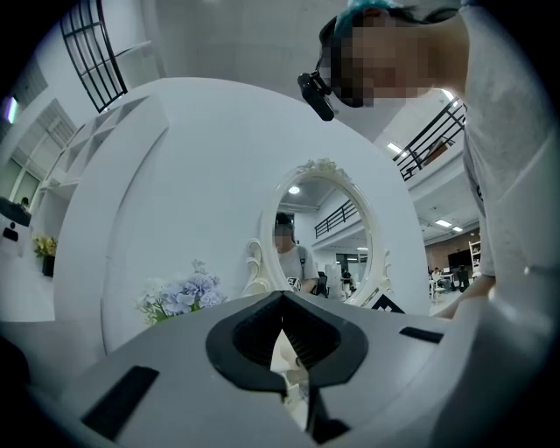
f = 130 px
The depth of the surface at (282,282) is 16.0 inches.
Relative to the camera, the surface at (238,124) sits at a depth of 23.0 inches.
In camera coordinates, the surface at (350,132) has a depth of 32.1 inches.
